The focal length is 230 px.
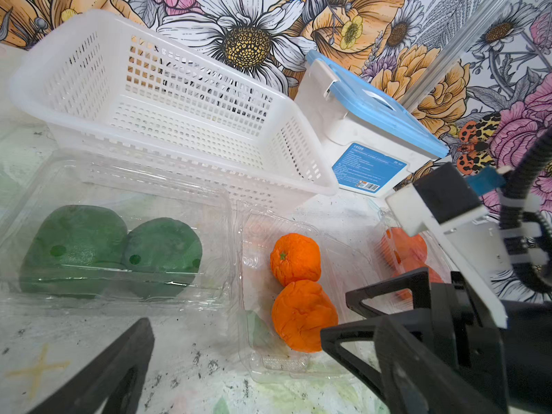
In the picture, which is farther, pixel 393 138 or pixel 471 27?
pixel 471 27

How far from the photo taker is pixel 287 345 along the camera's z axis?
0.26 metres

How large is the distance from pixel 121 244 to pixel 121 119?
9.91 inches

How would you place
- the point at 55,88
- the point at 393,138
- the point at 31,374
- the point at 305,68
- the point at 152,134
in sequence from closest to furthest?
the point at 31,374 → the point at 55,88 → the point at 152,134 → the point at 393,138 → the point at 305,68

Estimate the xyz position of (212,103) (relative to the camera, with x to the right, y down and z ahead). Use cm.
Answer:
(-12.0, -18.2, 42.7)

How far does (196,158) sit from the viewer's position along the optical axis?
216mm

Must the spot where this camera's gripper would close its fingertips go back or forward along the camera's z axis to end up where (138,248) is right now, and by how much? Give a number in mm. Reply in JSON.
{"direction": "forward", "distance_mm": 84}

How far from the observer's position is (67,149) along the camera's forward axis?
19.8 cm

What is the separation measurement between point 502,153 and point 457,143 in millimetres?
103

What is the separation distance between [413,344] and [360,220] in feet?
1.46

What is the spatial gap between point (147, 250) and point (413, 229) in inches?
7.86

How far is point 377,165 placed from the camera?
520 mm

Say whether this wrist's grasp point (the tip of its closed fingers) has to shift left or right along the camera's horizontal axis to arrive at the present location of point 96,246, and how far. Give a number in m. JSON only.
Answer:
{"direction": "left", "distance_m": 0.126}

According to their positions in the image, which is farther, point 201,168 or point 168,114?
point 168,114

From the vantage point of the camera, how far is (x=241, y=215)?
33.5 centimetres

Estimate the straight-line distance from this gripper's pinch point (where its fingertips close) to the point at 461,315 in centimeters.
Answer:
12.4

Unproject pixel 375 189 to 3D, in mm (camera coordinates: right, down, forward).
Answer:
(247, -42, 590)

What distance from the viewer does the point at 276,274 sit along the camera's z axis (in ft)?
0.97

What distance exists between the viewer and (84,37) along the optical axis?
0.27 m

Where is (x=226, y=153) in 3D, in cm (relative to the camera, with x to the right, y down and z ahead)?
(-9.0, -9.1, 41.8)

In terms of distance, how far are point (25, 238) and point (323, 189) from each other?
0.28 metres

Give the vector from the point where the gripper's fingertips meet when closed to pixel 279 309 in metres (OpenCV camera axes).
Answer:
(0.006, 0.052, 0.150)

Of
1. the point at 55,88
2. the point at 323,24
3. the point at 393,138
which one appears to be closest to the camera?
the point at 55,88

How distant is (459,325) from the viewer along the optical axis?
14.1cm

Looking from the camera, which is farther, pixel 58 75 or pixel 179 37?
pixel 179 37

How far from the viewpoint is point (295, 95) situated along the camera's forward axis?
23.86 inches

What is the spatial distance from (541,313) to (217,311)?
24.2 centimetres
